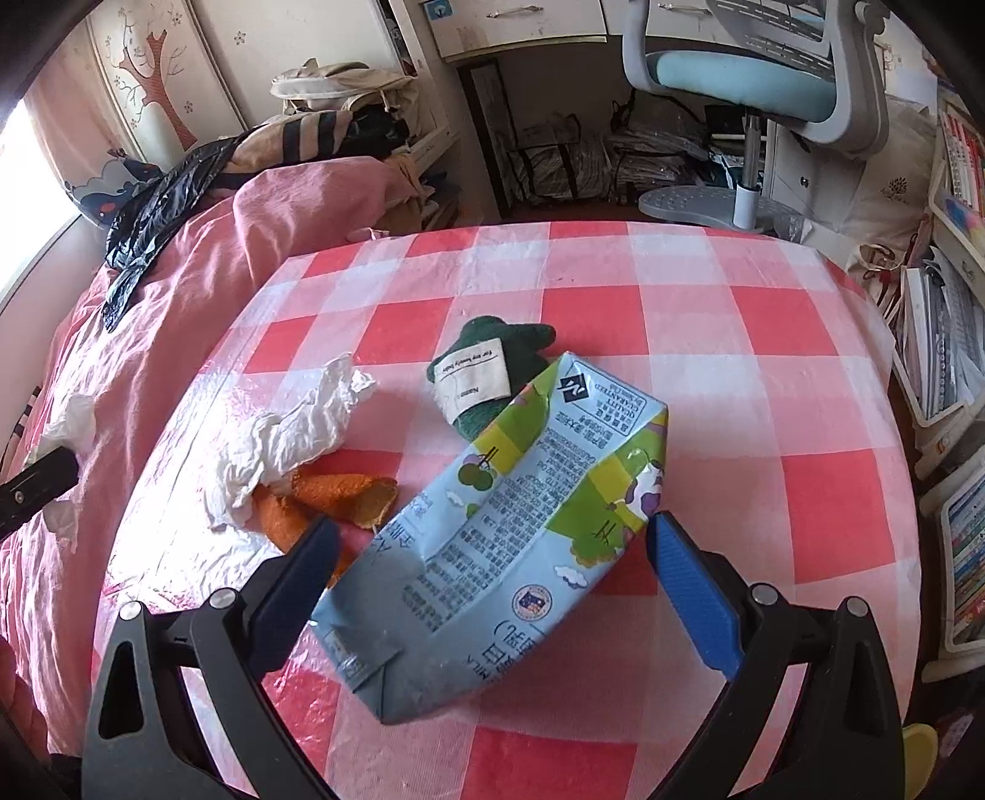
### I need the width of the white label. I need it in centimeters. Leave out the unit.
3.2

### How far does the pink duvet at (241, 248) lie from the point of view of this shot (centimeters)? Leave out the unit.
34.4

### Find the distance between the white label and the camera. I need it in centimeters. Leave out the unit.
15.3

